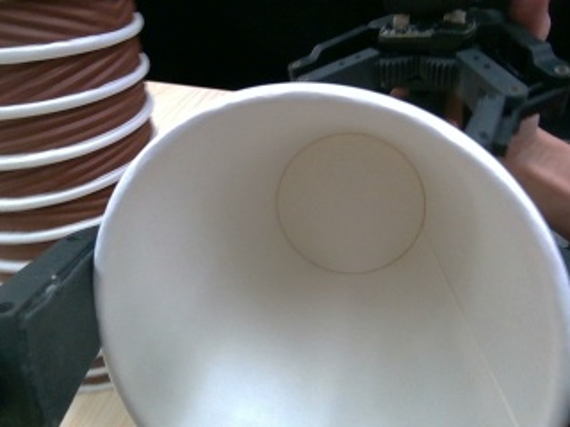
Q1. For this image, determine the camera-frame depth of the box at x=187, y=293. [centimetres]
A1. not found

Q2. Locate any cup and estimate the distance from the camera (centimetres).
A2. x=335, y=267, 12.4 centimeters

